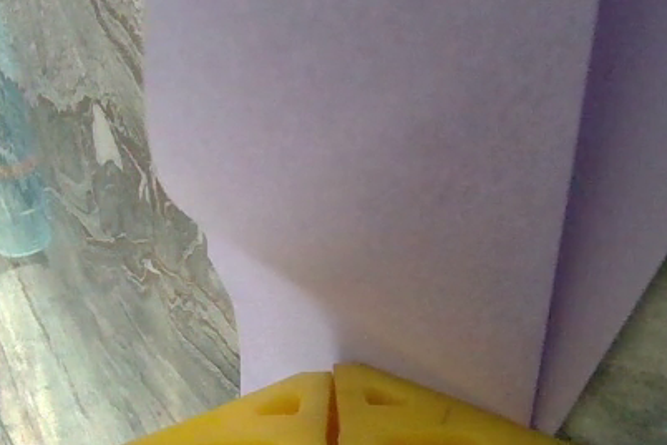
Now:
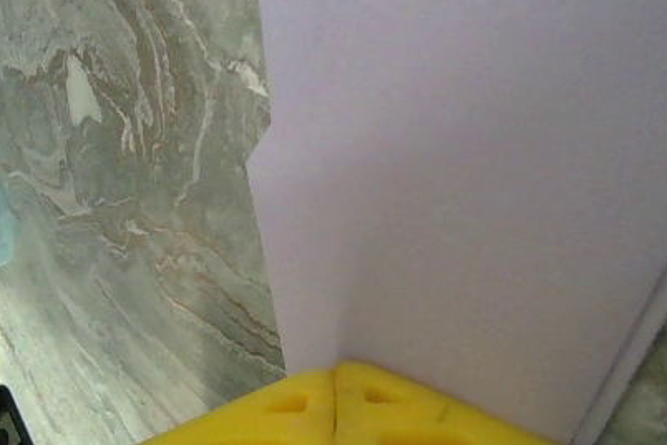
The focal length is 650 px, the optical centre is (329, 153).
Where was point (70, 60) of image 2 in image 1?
[95, 108]
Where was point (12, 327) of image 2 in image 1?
[47, 320]
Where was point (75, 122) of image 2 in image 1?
[100, 161]
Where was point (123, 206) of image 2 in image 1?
[141, 245]
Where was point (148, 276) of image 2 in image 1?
[162, 309]
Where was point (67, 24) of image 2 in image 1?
[92, 76]
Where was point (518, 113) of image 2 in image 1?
[443, 269]
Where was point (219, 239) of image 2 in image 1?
[219, 297]
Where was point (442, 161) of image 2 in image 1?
[388, 289]
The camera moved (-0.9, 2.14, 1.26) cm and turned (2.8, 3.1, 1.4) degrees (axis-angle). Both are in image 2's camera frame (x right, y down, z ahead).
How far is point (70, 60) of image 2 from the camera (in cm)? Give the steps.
In image 1: (95, 108)
Lens distortion: small
With the camera's turn undone = (95, 108) rotated by (-2.8, -3.1, -1.4) degrees = (54, 145)
Parallax in y = 145 - 60 = 85 px
Pixels from centre = 145 - 153 = -8 px
Depth = (focal length * move down - pixels from centre * move ahead) / parallax = (650 * 2.14 - (-8) * 1.26) / 85 = (1391 - (-10.08)) / 85 = 1401.08 / 85 = 16.5 cm
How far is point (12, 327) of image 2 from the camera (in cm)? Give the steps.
In image 1: (47, 320)
Lens distortion: small
With the camera's turn undone = (47, 320) rotated by (-2.8, -3.1, -1.4) degrees = (4, 367)
Parallax in y = 367 - 327 = 40 px
Pixels from centre = 367 - 153 = 214 px
Depth = (focal length * move down - pixels from centre * move ahead) / parallax = (650 * 2.14 - 214 * 1.26) / 40 = (1391 - 269.64) / 40 = 1121.36 / 40 = 28.0 cm
